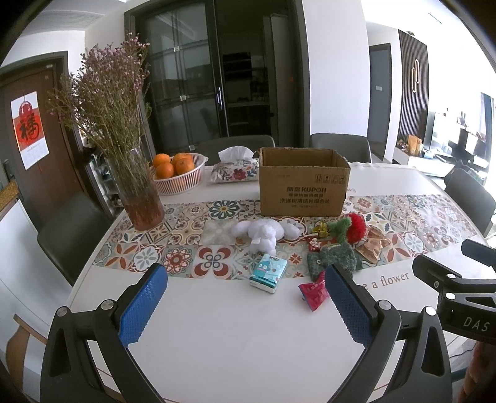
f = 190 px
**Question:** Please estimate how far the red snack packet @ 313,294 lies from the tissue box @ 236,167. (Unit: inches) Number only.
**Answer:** 20.3

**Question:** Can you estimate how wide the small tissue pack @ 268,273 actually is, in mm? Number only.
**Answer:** 55

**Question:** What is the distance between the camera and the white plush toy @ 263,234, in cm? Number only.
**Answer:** 39.4

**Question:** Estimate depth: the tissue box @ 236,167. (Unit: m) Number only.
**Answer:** 0.688

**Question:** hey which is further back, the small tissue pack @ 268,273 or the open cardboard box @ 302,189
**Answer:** open cardboard box

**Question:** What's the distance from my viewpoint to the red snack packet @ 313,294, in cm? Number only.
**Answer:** 30.7

